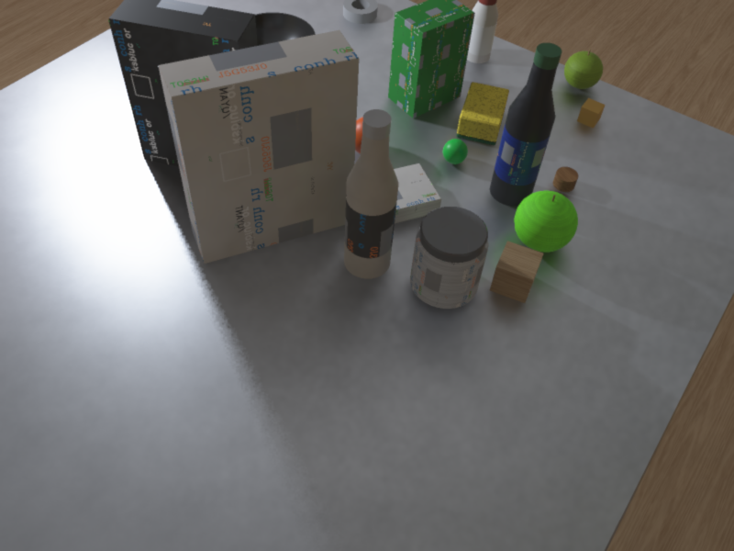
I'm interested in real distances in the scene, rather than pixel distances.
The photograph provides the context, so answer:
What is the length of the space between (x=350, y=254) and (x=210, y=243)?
6.89 inches

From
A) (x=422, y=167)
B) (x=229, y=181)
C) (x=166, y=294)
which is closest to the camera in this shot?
(x=229, y=181)

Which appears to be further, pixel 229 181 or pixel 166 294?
pixel 166 294

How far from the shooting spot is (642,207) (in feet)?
3.382

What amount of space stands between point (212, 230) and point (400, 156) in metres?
0.324

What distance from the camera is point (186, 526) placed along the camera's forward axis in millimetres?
718

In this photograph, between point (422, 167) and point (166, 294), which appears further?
point (422, 167)

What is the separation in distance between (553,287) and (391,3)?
26.99 inches

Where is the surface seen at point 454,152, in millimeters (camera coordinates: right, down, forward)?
(125, -175, 1043)

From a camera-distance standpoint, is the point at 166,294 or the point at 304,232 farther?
the point at 304,232

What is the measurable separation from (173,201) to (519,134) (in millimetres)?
469

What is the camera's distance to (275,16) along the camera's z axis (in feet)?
4.009

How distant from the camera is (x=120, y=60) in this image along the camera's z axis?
91.7 cm

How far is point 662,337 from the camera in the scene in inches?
34.99

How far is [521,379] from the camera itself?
0.842 metres

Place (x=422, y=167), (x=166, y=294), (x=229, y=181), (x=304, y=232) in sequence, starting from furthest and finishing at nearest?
(x=422, y=167) → (x=304, y=232) → (x=166, y=294) → (x=229, y=181)

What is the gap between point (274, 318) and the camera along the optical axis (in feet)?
2.890

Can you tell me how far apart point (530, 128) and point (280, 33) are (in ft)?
1.717

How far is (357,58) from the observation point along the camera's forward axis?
78.5 cm

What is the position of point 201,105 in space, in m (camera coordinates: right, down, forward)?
(-0.170, -0.175, 0.750)

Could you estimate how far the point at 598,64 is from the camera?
3.808ft

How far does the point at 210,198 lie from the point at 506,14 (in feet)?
6.522

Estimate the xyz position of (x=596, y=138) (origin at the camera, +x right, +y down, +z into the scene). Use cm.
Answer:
(35.3, -21.1, 112.2)
